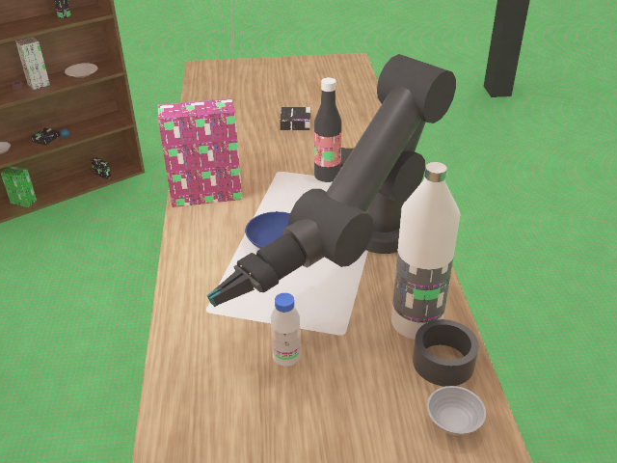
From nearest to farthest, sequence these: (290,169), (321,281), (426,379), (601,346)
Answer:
1. (426,379)
2. (321,281)
3. (290,169)
4. (601,346)

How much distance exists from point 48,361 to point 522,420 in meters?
1.593

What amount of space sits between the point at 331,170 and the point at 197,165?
29.9 cm

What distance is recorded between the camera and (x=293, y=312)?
1029 millimetres

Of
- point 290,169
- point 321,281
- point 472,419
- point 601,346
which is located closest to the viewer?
point 472,419

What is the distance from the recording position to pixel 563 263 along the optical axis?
2.717m

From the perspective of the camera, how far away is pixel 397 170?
1.190 metres

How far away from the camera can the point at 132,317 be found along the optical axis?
248.9 cm

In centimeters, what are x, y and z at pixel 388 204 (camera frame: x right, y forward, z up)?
(15.1, 126.1, 5.2)

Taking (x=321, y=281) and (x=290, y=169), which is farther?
(x=290, y=169)

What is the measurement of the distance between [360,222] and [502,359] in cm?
144.8

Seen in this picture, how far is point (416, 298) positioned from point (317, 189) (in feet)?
0.797

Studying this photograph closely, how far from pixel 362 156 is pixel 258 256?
0.242 meters

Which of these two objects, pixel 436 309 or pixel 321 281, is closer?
pixel 436 309

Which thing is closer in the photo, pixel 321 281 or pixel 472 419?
pixel 472 419

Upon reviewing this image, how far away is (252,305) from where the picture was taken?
3.917 ft

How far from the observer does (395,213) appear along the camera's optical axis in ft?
4.204

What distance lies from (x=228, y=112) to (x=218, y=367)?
0.518 metres

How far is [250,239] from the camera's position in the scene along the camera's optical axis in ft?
4.246

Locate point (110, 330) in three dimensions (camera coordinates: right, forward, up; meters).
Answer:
(-0.721, 2.439, -0.359)

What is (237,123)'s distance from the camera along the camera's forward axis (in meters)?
1.730

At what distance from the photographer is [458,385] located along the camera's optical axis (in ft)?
3.438

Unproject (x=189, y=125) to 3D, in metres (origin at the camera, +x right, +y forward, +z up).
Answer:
(-0.236, 1.328, 0.209)
